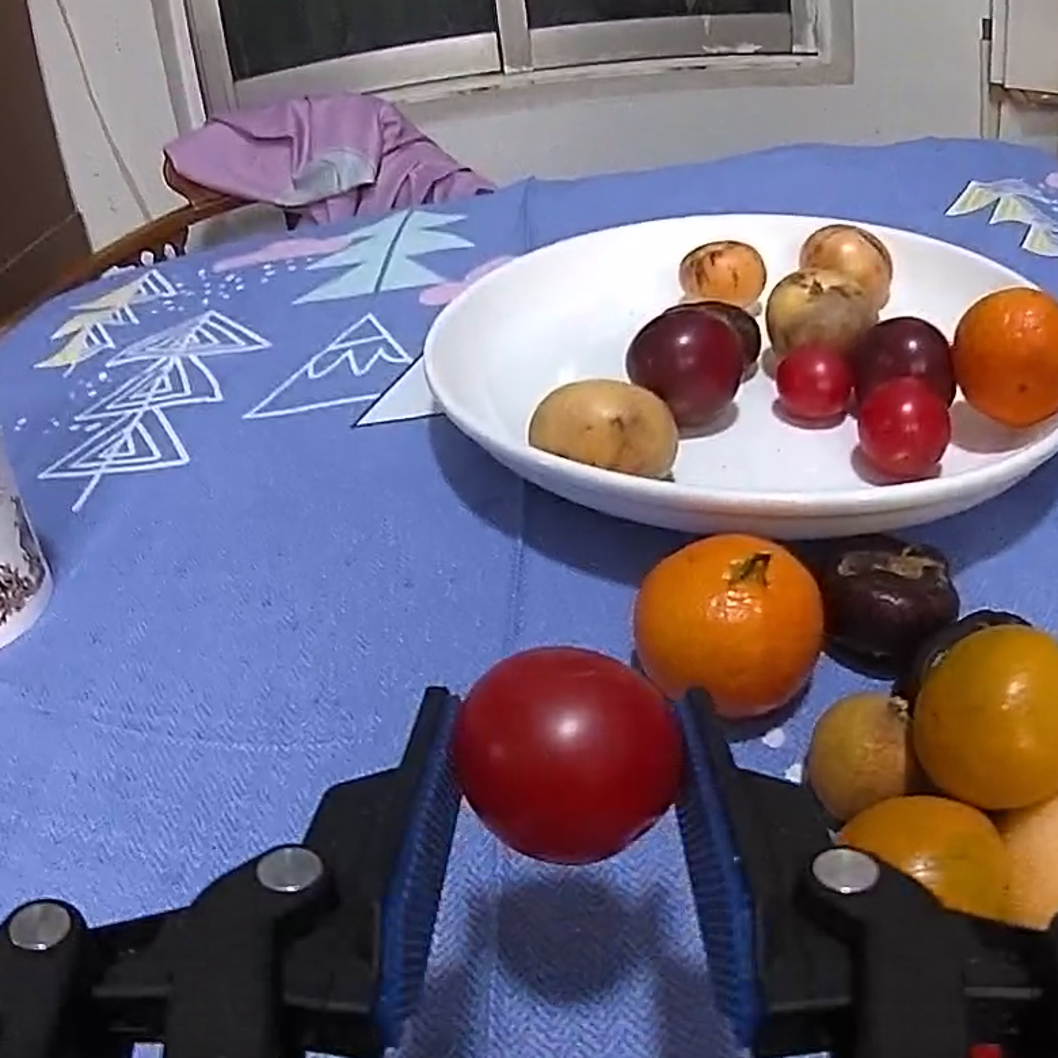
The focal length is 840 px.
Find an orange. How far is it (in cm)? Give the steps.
Location: (730, 616)
Opposite edges: (637, 592), (818, 652)
Size in the image = √((818 - 637)² + (652 - 592)²) = 191 px
Physical size ≈ 4.5 cm
Distance from the camera = focal length · physical size / size in the image = 840 · 4.5 / 191 = 19.8 cm
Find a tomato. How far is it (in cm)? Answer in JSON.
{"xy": [564, 743], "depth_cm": 10.1}
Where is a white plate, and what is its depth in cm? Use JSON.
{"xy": [558, 315], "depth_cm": 36.9}
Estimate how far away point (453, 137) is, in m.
1.300
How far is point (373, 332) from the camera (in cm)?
40.2
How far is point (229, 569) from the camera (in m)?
0.269
